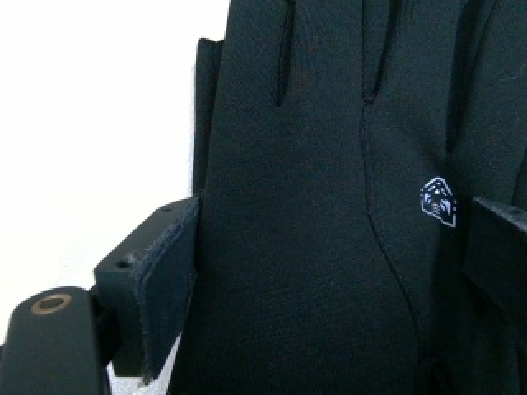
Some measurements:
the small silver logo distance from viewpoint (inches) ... 4
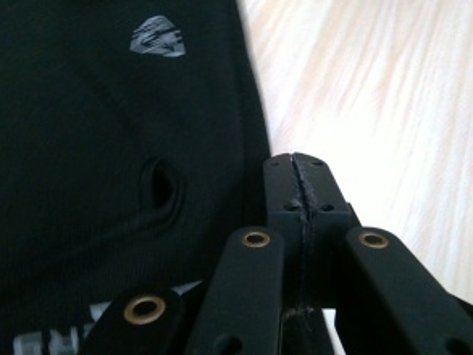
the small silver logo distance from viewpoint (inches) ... 5
